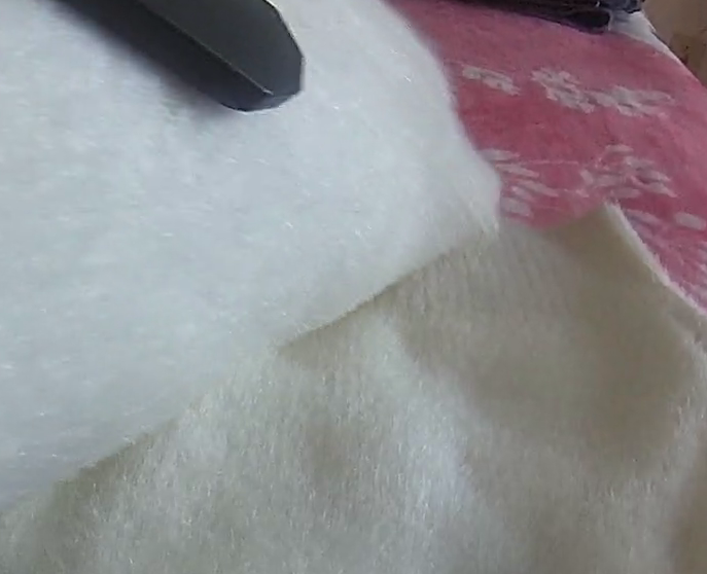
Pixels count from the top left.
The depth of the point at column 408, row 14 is 59 cm.
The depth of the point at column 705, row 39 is 158 cm.
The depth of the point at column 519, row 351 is 21 cm.
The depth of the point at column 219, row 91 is 9 cm.
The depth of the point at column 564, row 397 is 20 cm.
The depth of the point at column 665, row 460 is 17 cm.
